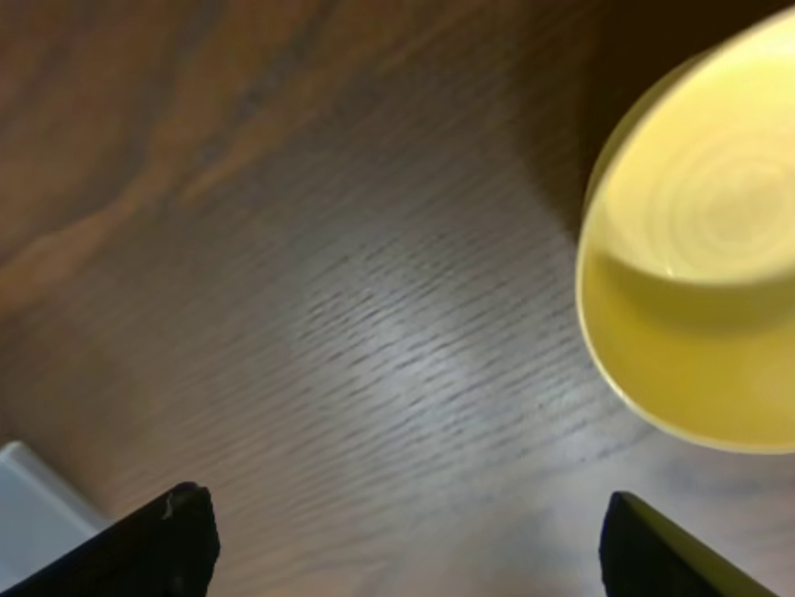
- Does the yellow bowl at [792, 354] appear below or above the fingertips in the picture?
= above
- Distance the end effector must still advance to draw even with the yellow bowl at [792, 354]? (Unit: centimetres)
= 9
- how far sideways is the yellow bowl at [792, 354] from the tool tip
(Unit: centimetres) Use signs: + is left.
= -12
